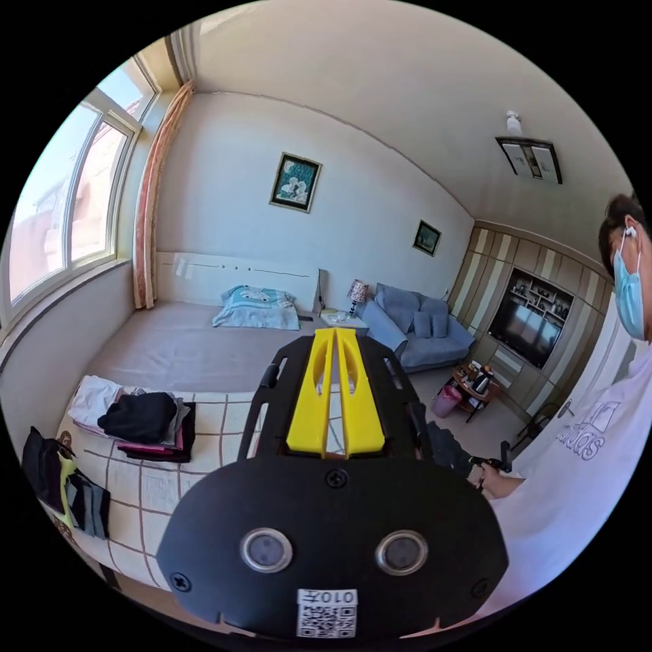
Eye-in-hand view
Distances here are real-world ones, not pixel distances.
Pixel (254, 327) and pixel (352, 314) are 125 centimetres apart.
Weighing pixel (320, 246) against pixel (352, 314) for camera distance, the nearer is pixel (320, 246).
Ranking pixel (254, 327) and pixel (422, 325) by depth, the farther comes out as pixel (422, 325).
From the lens, pixel (449, 352) is about 231 centimetres away.
Looking through the camera, pixel (494, 341) is about 236 centimetres away.
The distance from the camera to pixel (471, 333) comes out to 277 centimetres.
The direct distance between pixel (320, 246) and pixel (422, 325) works out to 170 centimetres.
